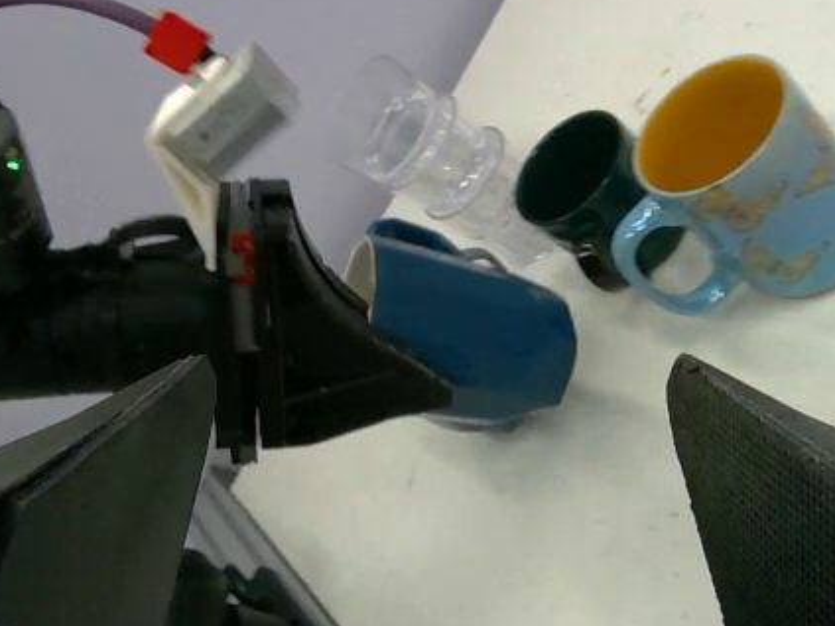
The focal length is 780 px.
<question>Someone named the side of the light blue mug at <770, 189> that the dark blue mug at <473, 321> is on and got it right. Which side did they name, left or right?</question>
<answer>left</answer>
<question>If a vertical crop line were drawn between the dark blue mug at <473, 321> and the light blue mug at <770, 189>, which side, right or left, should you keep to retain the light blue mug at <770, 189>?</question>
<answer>right</answer>
